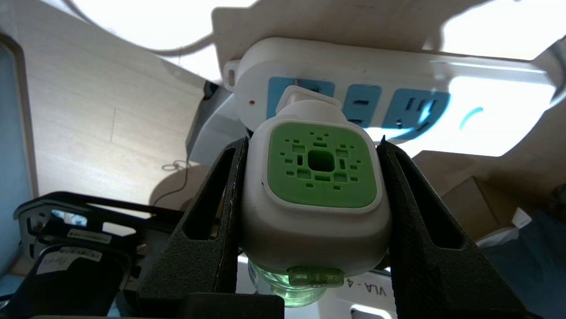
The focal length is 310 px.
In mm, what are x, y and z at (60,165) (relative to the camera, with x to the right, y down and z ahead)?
(-1055, 28, 1431)

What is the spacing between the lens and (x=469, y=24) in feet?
0.583

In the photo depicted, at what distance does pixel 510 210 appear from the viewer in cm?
117.7

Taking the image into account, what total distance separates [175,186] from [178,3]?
138.5 cm

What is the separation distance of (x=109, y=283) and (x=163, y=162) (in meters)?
1.086

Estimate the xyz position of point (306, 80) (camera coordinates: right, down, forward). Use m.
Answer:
(0.013, -0.045, 0.176)

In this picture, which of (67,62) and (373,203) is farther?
(67,62)

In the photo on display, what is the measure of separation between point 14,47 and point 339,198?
4.506 feet

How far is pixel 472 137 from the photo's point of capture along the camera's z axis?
19.7cm

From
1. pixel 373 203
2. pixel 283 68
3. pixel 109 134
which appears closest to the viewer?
pixel 373 203

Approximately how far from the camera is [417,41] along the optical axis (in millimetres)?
188

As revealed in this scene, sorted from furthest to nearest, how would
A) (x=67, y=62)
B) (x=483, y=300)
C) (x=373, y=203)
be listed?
1. (x=67, y=62)
2. (x=373, y=203)
3. (x=483, y=300)

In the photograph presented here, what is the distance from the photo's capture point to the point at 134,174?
1439mm

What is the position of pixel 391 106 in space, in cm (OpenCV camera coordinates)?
(6.6, -3.2, 18.5)

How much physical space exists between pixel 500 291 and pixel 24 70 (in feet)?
4.724

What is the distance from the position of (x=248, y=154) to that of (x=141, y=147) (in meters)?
1.346

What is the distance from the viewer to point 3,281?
147.0 centimetres

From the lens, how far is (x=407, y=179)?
9.9cm

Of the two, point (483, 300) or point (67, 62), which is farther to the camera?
point (67, 62)

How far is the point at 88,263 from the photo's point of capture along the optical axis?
0.330 metres

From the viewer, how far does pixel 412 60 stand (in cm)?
18.5

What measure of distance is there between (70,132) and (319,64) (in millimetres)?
1438

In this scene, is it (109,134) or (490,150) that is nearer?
(490,150)
